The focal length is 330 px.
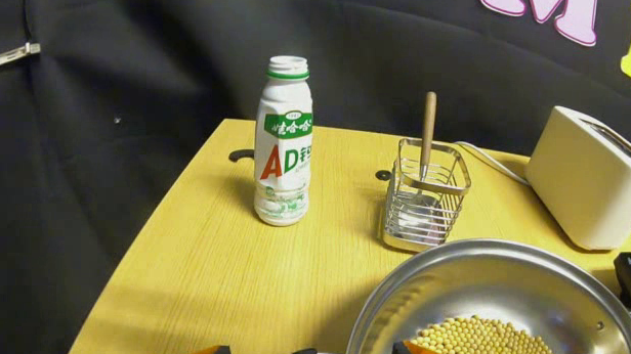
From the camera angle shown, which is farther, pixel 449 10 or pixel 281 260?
pixel 449 10

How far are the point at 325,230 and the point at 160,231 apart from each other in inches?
7.25

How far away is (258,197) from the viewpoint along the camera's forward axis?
356 mm

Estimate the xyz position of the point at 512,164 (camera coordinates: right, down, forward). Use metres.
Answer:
(0.390, -0.036, 0.576)

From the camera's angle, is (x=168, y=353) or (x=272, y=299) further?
(x=272, y=299)

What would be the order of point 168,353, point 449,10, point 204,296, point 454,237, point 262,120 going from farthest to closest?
point 449,10
point 454,237
point 262,120
point 204,296
point 168,353

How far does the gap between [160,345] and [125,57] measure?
22.91 inches

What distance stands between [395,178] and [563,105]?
0.64 m

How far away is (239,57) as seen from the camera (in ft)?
1.89

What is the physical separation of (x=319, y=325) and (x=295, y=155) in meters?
0.18

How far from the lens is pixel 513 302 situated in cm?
25.7

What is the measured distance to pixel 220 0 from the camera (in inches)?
19.86

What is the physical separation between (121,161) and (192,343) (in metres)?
0.55

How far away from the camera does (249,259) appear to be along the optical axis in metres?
0.32

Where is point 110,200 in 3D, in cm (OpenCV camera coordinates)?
(-45.3, 4.8, 63.1)

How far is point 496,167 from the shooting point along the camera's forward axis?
556mm

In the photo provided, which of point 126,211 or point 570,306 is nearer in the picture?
point 570,306

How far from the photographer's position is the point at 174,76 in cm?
57.6

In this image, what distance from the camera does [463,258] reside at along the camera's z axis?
249 mm

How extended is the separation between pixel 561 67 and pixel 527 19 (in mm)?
162

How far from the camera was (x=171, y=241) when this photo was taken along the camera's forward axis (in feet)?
1.05

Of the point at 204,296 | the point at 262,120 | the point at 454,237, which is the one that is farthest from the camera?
the point at 454,237

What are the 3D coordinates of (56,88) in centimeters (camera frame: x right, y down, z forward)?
(-52.0, -21.8, 49.5)
